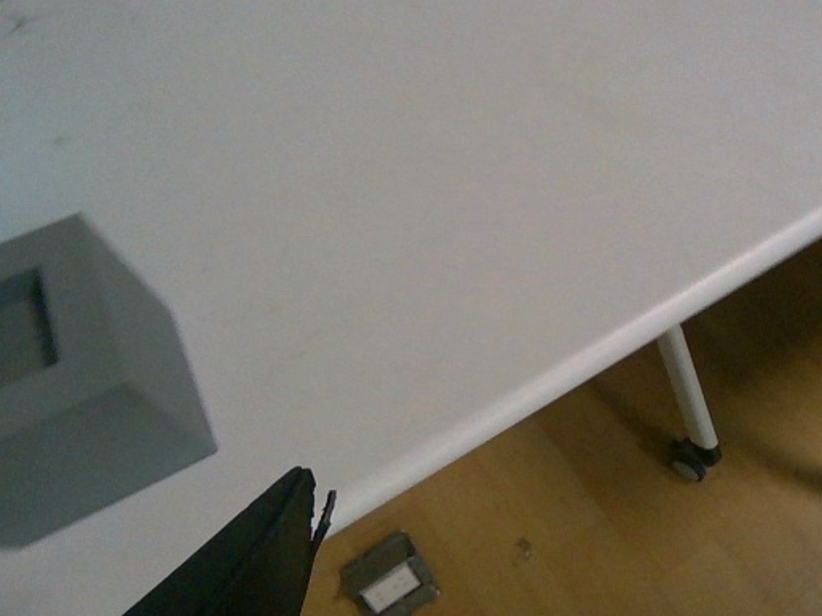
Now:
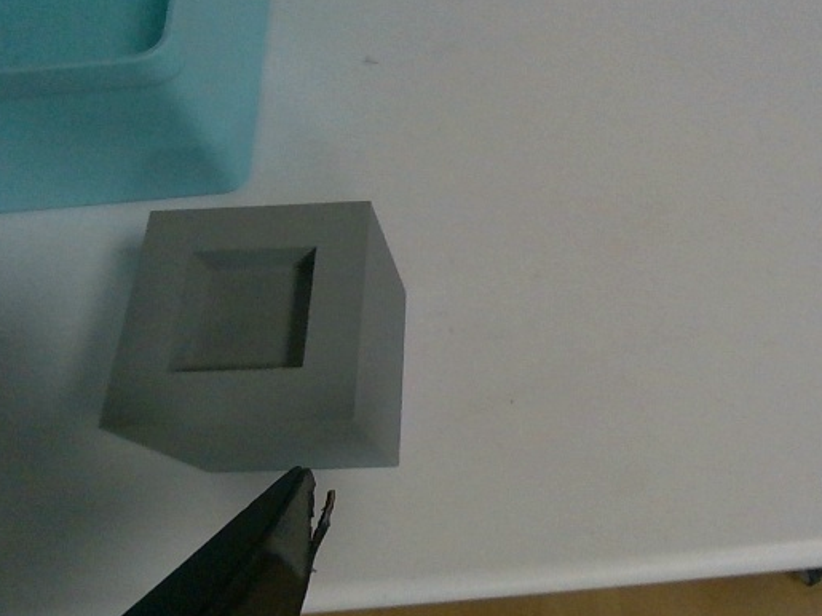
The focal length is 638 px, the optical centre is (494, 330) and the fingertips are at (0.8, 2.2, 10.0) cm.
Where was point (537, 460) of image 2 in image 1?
[346, 389]
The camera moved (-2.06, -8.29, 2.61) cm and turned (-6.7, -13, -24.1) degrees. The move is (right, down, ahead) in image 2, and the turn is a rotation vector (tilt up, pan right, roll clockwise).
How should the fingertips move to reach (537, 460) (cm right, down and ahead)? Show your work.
In image 1: (346, 389)
Lens distortion: small
Corrected for the turn = (346, 389) rotated by (6.7, 13, 24.1) degrees = (494, 281)
Disparity in y = 281 - 460 = -179 px
Pixels from centre = 281 - 330 = -49 px
Depth = (focal length × move down - pixels from centre × move ahead) / disparity = (638 × (-8.29) - (-49) × 2.61) / (-179) = (-5289.02 - (-127.89)) / (-179) = -5161.13 / (-179) = 28.8 cm
Right of the camera = (x - centre x) × depth / focal length = (537 - 494) × 28.8 / 638 = 1.9 cm
Down from the camera = (y - centre y) × depth / focal length = (460 - 330) × 28.8 / 638 = 5.9 cm
From the fingertips = (right, down, depth) - fingertips = (1.9, 5.9, 28.8) - (0.8, 2.2, 10.0) = (1.1, 3.7, 18.8) cm
Between the fingers? no
